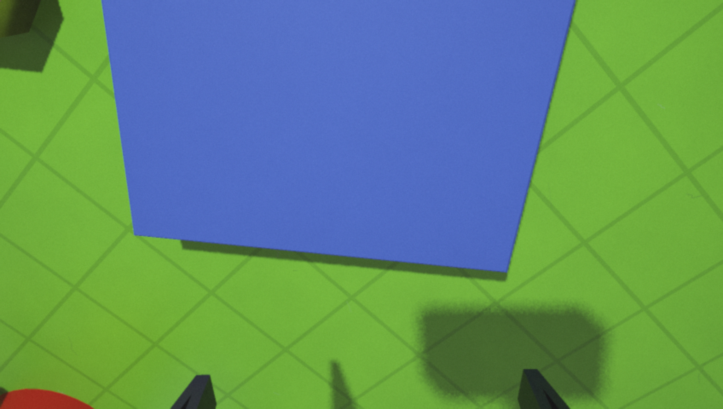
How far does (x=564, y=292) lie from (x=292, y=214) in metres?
0.122

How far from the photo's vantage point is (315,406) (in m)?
0.248

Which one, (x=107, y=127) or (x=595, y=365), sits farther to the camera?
(x=595, y=365)

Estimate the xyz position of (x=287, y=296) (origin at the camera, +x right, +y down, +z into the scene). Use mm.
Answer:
(-32, 41, 219)

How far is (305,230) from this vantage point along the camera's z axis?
6.67 inches

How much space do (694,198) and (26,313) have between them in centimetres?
29.0

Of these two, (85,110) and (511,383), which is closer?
(85,110)

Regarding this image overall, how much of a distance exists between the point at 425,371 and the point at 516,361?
0.042 meters

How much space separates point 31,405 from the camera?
0.803ft

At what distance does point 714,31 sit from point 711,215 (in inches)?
2.74

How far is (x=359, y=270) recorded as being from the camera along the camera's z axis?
0.211m

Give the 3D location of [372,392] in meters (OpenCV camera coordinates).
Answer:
(0.005, 0.091, 0.241)

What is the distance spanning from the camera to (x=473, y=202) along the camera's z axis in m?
0.161

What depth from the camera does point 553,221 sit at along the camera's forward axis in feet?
0.642

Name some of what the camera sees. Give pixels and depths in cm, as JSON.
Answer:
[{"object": "box", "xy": [335, 122], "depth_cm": 15.2}]

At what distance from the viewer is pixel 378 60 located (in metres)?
0.143

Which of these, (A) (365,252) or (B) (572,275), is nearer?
(A) (365,252)

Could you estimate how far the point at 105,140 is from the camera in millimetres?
191
